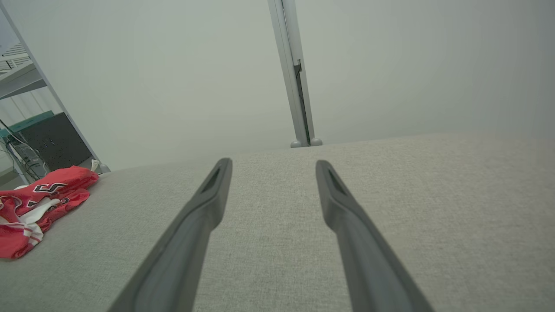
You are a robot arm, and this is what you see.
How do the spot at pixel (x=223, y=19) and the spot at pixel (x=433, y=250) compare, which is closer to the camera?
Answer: The spot at pixel (x=433, y=250), it seems.
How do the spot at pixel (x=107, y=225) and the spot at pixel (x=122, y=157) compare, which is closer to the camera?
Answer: The spot at pixel (x=107, y=225), it seems.
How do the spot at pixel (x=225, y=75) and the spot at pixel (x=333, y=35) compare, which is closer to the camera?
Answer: The spot at pixel (x=333, y=35), it seems.
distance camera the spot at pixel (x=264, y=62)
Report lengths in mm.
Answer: Approximately 619 mm.
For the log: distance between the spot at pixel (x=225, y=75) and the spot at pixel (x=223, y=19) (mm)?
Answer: Roughly 152 mm in a straight line.
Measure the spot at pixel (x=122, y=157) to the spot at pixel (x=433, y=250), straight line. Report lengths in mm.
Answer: roughly 1147 mm
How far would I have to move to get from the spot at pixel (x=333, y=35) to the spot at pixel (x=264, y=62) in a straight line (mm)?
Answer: Looks like 202 mm.
